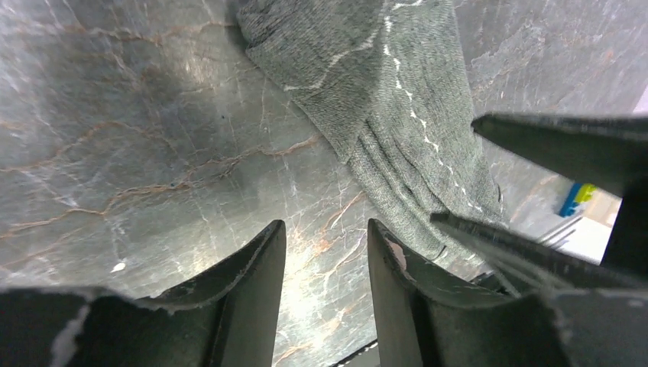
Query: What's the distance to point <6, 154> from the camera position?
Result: 0.095 metres
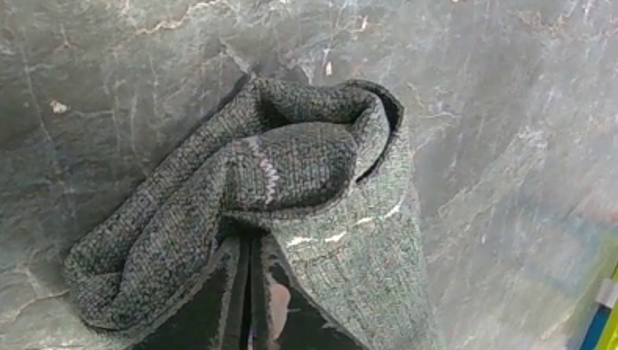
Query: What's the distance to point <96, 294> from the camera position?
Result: 0.134 metres
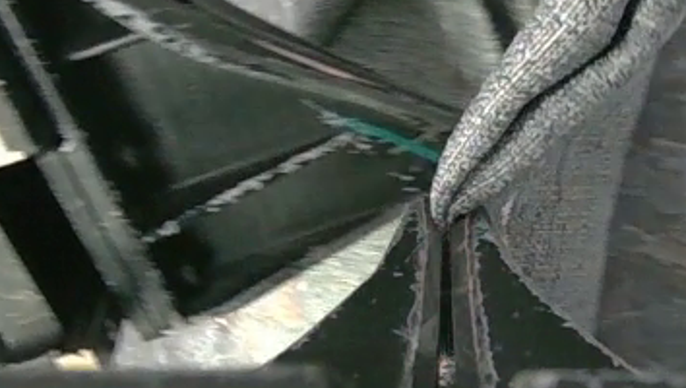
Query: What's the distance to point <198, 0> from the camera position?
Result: 0.179 metres
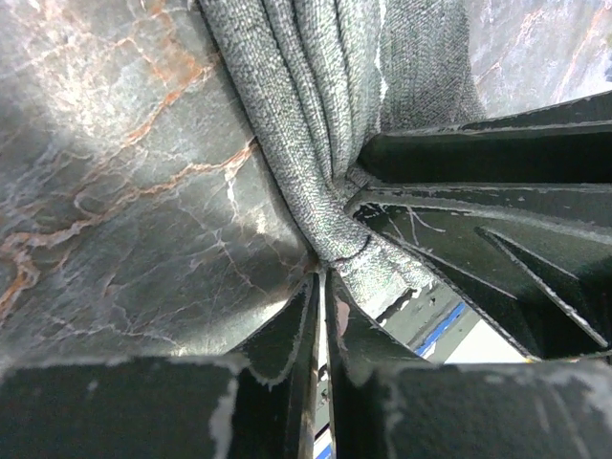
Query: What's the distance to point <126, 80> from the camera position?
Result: 0.081 metres
